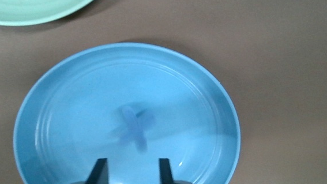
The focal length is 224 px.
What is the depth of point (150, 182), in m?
0.239
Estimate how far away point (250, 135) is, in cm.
23.3
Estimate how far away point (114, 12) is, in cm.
18.8
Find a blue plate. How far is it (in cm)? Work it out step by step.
Location: (48, 122)
Edge pixels: (13, 133), (240, 133)
Size in the image = 240 - 13 = 227 px
Real size ~ 19.7 cm
Distance from the camera = focal length * real size / size in the image = 224 * 19.7 / 227 = 19.4 cm
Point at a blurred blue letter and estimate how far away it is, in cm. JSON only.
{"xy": [132, 130], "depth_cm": 21.5}
